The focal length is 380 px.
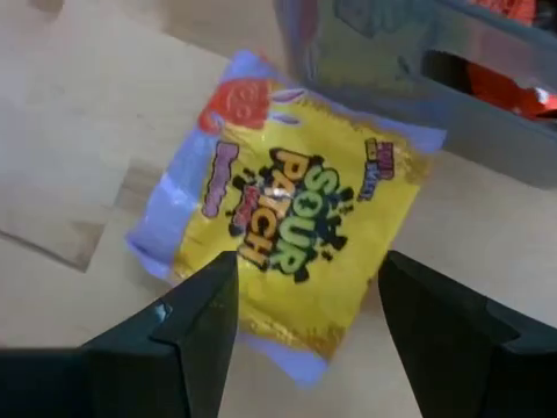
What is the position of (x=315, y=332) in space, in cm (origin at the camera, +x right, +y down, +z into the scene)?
(1.0, 3.5, 10.7)

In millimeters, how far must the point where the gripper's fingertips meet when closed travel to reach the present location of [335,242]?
10

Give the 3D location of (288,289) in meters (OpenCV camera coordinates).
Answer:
(0.003, 0.024, 0.113)

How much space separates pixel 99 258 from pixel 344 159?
0.309 ft

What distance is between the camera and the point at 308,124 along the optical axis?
122 millimetres

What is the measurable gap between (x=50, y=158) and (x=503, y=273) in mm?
170

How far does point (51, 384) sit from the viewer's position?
0.035 m

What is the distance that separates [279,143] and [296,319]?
5.5 cm

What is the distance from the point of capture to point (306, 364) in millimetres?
107

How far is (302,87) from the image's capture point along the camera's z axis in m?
0.127

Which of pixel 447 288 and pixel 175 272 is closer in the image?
pixel 447 288

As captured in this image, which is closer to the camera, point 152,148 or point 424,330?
point 424,330

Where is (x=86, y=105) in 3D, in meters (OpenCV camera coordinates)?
(-0.070, -0.038, 0.139)

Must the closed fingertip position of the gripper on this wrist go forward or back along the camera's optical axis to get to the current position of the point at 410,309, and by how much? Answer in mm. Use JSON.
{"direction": "back", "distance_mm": 21}

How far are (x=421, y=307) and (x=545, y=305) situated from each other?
8.5cm

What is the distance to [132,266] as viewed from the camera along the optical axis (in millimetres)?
138

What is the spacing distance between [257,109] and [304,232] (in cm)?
4.4

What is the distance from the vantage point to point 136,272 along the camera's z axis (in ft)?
0.453

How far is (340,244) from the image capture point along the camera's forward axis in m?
0.112

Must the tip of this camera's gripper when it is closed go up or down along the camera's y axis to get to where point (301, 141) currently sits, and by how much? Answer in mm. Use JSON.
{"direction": "up", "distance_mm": 39}

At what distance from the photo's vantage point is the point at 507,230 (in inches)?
5.34

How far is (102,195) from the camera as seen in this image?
0.454 feet

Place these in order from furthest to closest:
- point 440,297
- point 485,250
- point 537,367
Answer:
1. point 485,250
2. point 440,297
3. point 537,367

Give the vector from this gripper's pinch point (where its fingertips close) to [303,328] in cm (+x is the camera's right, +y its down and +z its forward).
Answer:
(-0.5, 1.6, -0.1)

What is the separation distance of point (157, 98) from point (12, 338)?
0.102 m

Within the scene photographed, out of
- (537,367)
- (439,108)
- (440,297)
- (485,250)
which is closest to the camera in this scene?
(537,367)
